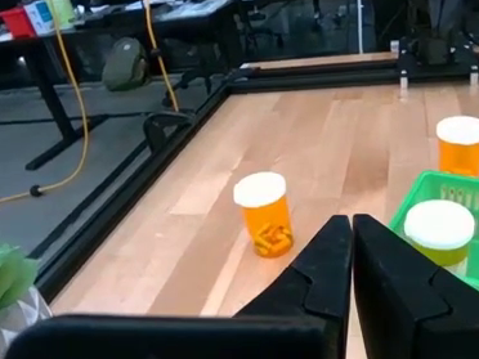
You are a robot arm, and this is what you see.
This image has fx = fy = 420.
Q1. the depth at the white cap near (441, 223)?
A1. 28.3 cm.

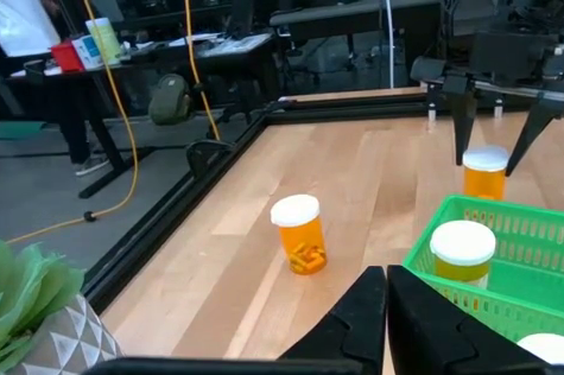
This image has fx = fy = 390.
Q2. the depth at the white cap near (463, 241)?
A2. 27.9 cm.

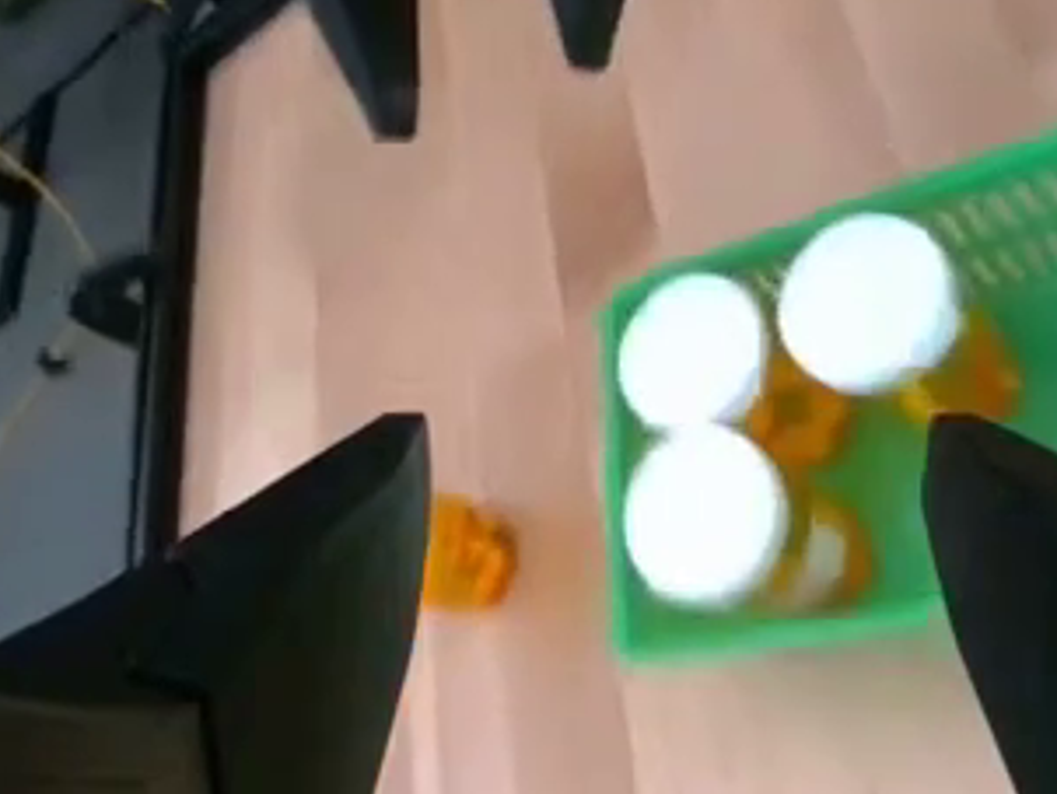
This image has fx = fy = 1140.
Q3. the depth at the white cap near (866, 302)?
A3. 28.1 cm.

